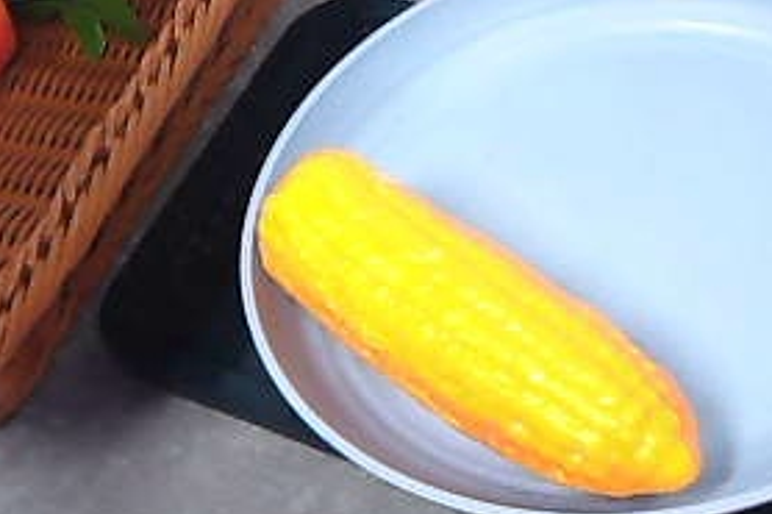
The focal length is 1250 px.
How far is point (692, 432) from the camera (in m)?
0.288
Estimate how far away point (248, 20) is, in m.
0.430
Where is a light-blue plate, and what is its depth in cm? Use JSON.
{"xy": [745, 140], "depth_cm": 35.4}
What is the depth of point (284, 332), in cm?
34.4
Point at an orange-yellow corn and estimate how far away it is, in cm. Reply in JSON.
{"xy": [517, 362], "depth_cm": 29.5}
